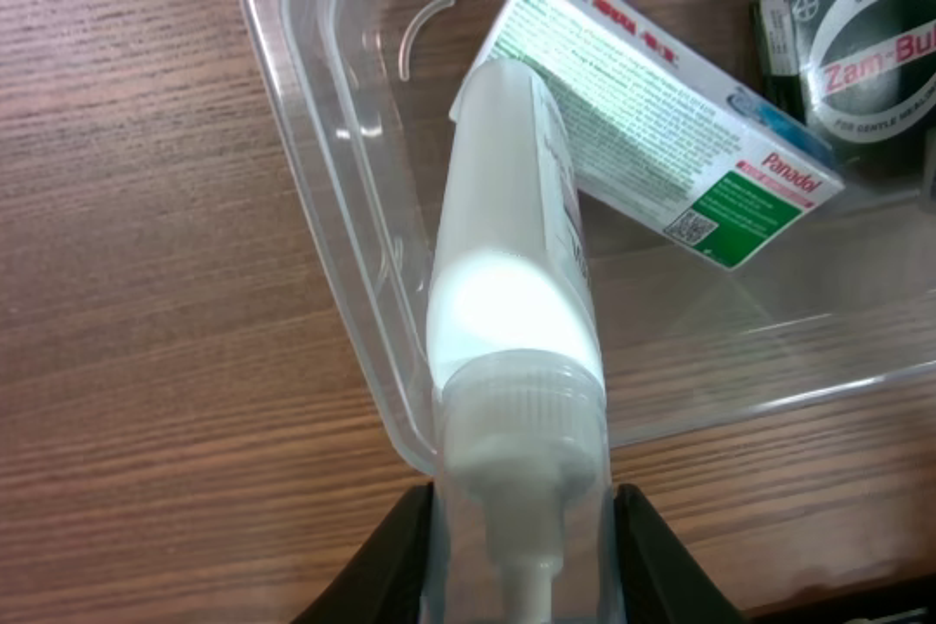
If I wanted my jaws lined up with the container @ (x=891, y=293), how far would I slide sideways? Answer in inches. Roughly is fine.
Approximately 7 inches to the right.
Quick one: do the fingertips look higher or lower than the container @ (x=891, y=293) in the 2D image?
In the 2D image, the fingertips appear lower than the container @ (x=891, y=293).
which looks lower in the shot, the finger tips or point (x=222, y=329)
The finger tips are lower in the shot.
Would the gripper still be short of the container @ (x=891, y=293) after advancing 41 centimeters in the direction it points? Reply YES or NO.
NO
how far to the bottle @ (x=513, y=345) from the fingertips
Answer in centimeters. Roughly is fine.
Around 3 centimeters to the bottle @ (x=513, y=345).
